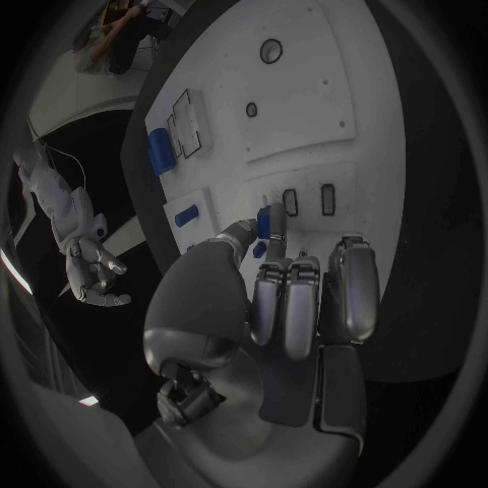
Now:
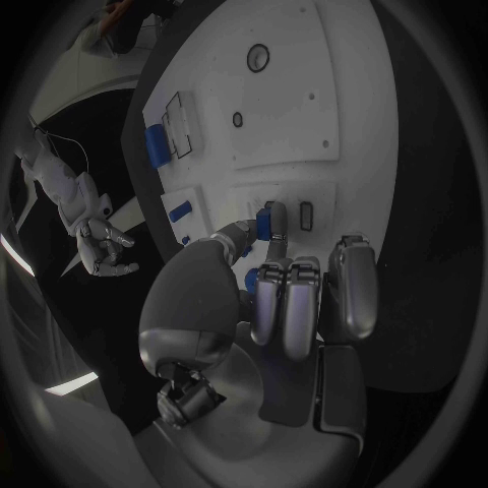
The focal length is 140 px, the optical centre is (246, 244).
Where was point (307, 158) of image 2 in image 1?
[325, 139]
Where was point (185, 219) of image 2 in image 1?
[190, 225]
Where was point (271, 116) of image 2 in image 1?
[287, 102]
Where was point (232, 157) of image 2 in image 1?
[245, 148]
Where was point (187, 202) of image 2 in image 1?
[193, 206]
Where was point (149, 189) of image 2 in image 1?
[150, 202]
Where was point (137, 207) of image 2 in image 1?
[137, 227]
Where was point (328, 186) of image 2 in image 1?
[348, 165]
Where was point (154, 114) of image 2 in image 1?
[157, 120]
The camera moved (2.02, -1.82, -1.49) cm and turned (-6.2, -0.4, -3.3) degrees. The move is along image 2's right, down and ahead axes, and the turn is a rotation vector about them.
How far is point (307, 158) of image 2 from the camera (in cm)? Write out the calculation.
In image 1: (325, 139)
Lens distortion: too large to triangulate
Estimated depth ~ 9.5 cm
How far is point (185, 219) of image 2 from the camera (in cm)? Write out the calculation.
In image 1: (190, 225)
Lens distortion: small
With the camera's turn undone = (190, 225) rotated by (6.2, 0.4, 3.3) degrees = (192, 206)
Parallax in y = 206 - 219 = -13 px
Pixels from centre = 206 - 244 = -38 px
Depth = (focal length * move down - pixels from centre * move ahead) / parallax = (140 * (-1.82) - (-38) * (-1.49)) / (-13) = (-254.8 - 56.62) / (-13) = -311.42 / (-13) = 24.0 cm
